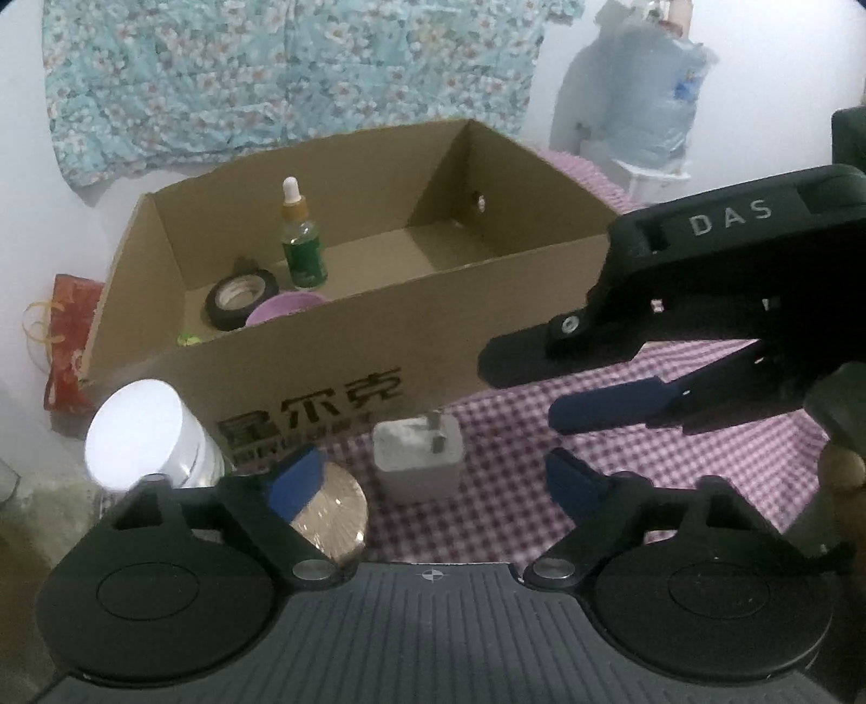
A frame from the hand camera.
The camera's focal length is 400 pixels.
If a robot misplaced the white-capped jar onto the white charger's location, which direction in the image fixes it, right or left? left
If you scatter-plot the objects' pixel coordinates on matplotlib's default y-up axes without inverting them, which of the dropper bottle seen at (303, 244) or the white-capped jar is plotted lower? the dropper bottle
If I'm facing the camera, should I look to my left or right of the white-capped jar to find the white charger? left
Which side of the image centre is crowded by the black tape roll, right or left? left
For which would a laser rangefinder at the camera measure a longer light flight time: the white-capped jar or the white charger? the white charger
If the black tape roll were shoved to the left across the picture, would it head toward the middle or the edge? the edge
